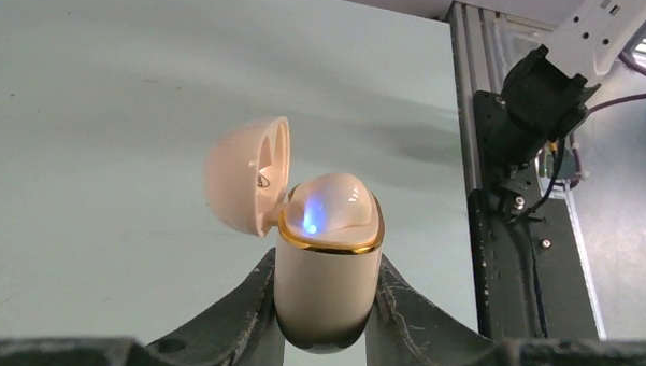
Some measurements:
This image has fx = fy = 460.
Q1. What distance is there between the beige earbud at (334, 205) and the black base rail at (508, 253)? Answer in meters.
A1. Around 0.456 m.

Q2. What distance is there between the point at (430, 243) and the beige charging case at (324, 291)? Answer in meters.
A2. Around 0.422 m.

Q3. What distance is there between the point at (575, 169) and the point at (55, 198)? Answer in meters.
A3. Around 0.598 m.

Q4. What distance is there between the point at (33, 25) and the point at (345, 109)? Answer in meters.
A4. Around 0.401 m.

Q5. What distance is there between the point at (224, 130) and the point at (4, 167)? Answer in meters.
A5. Around 0.220 m.

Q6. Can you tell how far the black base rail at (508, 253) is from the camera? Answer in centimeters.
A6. Around 49.8 cm.

